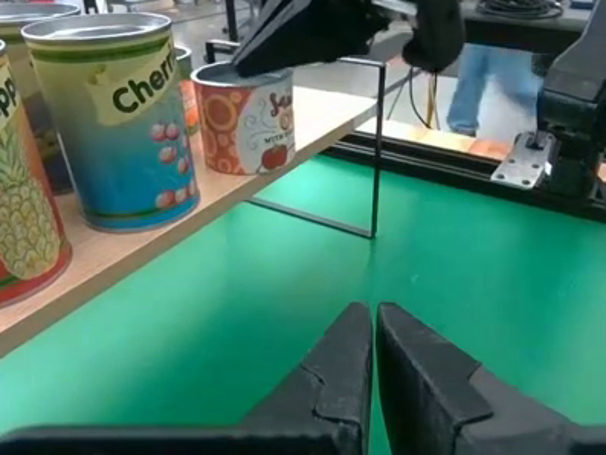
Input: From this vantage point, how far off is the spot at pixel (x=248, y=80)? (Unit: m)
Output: 0.309 m
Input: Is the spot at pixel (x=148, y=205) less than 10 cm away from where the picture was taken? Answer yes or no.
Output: No
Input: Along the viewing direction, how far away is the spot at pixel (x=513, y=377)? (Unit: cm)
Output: 35.8 cm
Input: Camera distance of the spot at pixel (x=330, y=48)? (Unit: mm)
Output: 301 mm
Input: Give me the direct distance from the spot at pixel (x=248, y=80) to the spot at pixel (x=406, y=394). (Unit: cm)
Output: 26.5 cm
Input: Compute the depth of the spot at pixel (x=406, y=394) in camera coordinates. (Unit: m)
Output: 0.076 m
